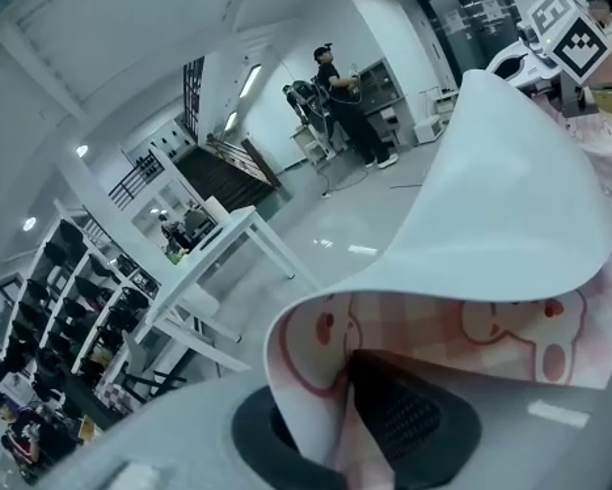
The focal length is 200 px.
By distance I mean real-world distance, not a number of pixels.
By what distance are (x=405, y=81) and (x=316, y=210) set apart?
7.372 feet

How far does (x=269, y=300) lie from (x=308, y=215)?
1.379 m

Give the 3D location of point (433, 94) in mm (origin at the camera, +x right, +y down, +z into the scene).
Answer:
(1960, -2548, 2394)

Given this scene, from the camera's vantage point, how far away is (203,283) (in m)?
2.479

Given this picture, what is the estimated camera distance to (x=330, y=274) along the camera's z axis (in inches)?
58.96

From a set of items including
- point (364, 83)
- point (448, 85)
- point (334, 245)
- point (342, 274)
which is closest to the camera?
point (342, 274)

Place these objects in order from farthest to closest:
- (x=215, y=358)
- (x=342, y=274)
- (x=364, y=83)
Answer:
1. (x=364, y=83)
2. (x=342, y=274)
3. (x=215, y=358)

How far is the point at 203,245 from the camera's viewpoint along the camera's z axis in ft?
3.599

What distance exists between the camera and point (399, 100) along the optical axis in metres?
2.184

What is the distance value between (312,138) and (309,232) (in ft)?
7.986

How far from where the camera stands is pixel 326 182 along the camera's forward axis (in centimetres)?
295.7

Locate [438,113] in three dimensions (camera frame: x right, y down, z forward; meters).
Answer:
(2.018, -2.186, 2.406)

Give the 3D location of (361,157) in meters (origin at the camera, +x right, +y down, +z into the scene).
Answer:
(0.898, -1.509, 3.150)

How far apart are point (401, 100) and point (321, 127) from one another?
4.795 feet

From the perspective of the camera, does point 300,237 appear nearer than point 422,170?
No

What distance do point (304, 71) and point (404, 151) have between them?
2328mm

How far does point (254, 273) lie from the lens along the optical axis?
7.995 feet

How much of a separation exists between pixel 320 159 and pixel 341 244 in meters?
2.804

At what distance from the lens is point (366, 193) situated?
2.156 m

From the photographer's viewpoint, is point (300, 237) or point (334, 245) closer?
point (334, 245)

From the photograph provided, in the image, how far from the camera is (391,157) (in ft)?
7.842

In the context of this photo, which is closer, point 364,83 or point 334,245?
point 334,245

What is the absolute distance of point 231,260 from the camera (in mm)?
2612
